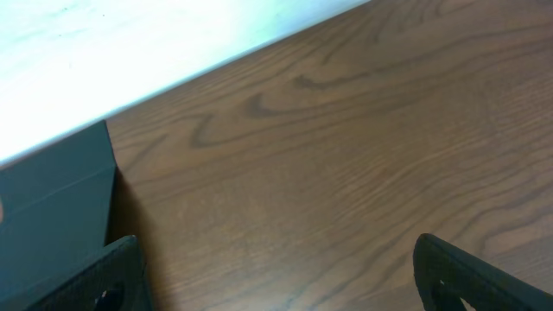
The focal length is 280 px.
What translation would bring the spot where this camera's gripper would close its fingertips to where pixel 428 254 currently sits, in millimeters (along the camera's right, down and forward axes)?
(46, -5, -12)

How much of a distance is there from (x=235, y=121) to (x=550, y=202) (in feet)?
1.240

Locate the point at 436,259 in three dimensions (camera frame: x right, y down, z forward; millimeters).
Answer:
(46, 30, 78)

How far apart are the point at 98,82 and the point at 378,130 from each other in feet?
1.253

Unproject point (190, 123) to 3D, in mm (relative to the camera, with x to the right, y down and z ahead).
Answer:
(-120, -44, 403)

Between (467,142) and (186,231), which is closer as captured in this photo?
(467,142)

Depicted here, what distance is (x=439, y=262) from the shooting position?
0.076 meters

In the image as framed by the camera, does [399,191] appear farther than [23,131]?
No

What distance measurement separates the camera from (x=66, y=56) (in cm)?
33.4

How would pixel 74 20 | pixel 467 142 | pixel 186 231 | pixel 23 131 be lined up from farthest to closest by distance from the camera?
pixel 23 131
pixel 186 231
pixel 467 142
pixel 74 20

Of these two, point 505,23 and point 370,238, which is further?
point 505,23

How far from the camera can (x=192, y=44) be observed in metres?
0.380

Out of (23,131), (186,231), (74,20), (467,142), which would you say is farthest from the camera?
(23,131)

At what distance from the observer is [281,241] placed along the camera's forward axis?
346 mm

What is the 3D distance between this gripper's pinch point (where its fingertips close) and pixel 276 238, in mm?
263

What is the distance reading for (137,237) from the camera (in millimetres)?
382

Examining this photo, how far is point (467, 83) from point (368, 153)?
0.489 feet

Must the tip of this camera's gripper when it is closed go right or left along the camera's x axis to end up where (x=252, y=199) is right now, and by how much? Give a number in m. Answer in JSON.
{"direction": "left", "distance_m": 0.027}

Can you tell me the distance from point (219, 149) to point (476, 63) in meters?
0.347

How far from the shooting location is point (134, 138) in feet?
1.362

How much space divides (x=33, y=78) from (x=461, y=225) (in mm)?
541

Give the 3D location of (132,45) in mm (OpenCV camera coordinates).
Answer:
(-178, -137, 350)

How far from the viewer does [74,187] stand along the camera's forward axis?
409 mm

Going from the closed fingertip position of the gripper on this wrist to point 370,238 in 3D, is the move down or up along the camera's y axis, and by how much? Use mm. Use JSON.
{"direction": "down", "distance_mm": 65}

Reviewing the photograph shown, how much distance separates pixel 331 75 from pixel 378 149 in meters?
0.116

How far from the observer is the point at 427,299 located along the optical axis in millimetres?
83

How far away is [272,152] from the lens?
1.219 ft
